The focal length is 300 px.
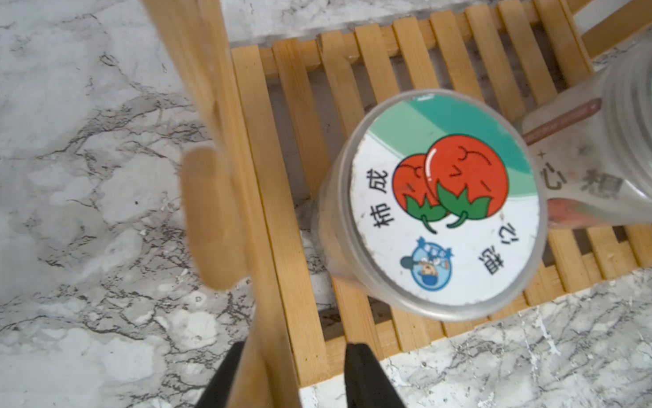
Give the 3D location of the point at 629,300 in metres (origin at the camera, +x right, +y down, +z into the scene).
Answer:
(0.231, 0.067, 0.254)

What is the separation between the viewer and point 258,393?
0.312 feet

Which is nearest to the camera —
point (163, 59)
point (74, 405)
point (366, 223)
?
point (366, 223)

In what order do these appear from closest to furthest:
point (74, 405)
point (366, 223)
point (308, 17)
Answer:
point (366, 223), point (74, 405), point (308, 17)

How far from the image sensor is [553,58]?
0.263m

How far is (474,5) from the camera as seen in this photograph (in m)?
0.244

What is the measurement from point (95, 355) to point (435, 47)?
1.023 feet

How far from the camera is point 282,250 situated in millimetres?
182

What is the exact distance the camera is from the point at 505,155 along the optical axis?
116 millimetres

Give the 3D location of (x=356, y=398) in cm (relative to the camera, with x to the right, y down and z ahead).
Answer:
(0.7, 4.5, 7.8)

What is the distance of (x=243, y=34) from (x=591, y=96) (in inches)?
8.69

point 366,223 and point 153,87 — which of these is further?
point 153,87

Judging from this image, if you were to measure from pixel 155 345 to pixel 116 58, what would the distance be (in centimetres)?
18.9

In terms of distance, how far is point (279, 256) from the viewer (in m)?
0.181

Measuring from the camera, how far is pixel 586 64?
0.816 ft

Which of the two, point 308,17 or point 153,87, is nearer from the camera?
point 153,87

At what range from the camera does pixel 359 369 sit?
8.2 cm

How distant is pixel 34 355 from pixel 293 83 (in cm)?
23.0

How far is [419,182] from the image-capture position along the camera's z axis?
0.112 m

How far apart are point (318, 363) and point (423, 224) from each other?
0.385 ft

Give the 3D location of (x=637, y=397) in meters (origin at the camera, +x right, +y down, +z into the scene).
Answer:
(0.223, 0.130, 0.244)

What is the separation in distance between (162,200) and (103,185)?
4.0 cm

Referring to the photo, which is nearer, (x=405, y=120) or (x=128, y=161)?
(x=405, y=120)
